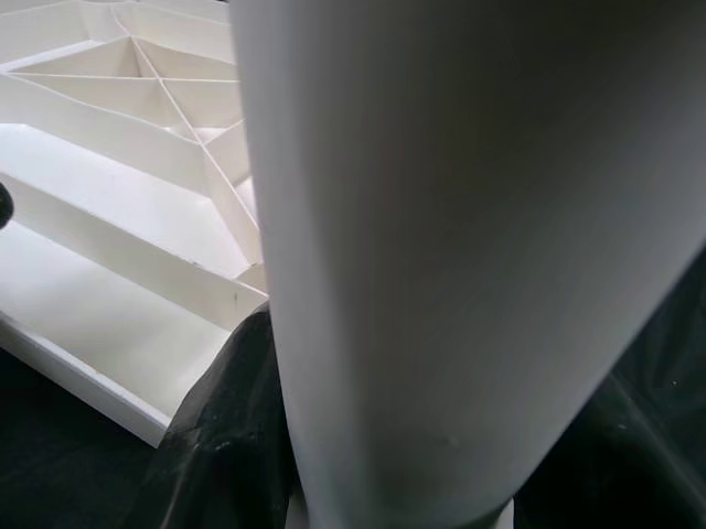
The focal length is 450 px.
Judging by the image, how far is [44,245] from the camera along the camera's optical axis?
7.57 inches

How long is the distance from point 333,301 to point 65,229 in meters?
0.181

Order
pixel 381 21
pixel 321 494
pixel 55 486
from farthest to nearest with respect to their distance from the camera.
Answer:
pixel 55 486, pixel 321 494, pixel 381 21

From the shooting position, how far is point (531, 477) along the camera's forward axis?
6.1 centimetres

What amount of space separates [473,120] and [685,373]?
17.9cm

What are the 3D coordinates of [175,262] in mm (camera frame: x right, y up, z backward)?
(-68, -2, -171)

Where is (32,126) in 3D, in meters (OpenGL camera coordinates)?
(-0.179, 0.074, -0.249)

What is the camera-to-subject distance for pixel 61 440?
0.413ft

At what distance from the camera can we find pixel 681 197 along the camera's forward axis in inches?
1.81

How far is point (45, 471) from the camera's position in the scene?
120mm

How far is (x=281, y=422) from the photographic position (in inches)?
2.41

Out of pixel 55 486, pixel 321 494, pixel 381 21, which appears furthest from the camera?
pixel 55 486

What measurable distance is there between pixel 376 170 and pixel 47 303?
0.580 ft

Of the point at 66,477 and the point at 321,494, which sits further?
the point at 66,477

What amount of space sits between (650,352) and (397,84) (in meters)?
0.183

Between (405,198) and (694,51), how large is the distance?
0.092ft

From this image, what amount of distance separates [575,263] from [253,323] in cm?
4.6

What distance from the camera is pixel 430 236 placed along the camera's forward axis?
48mm

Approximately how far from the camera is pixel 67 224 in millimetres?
188

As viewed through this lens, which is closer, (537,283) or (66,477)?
(537,283)

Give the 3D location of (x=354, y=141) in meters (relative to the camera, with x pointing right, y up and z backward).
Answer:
(0.000, 0.012, -0.045)

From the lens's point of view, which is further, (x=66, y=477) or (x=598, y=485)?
(x=66, y=477)

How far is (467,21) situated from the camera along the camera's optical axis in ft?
0.125
